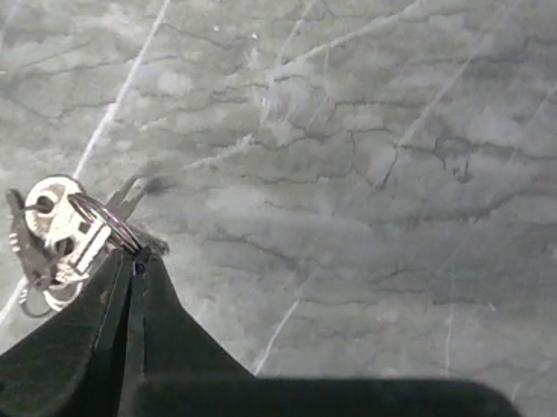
Depth to the surface at <298, 55>, please. 181 millimetres.
What's the z-distance of the surface at <252, 59> from the camera? 182 millimetres.
Estimate how far from the lens the surface at <550, 366> is. 199 millimetres.
In three-dimensional space, how far apart are the surface at <550, 366> and the surface at <298, 55>? 111 millimetres.
